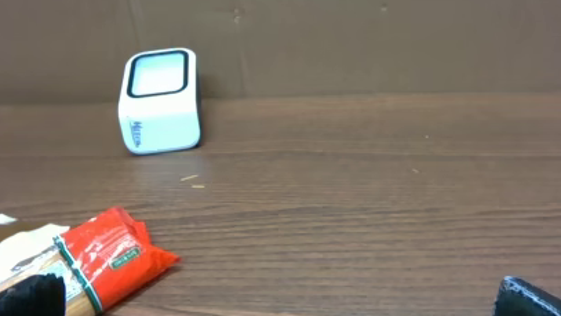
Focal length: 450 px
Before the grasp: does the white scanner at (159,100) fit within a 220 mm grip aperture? Yes.
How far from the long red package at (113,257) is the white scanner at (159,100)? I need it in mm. 231
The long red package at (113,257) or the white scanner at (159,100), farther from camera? white scanner
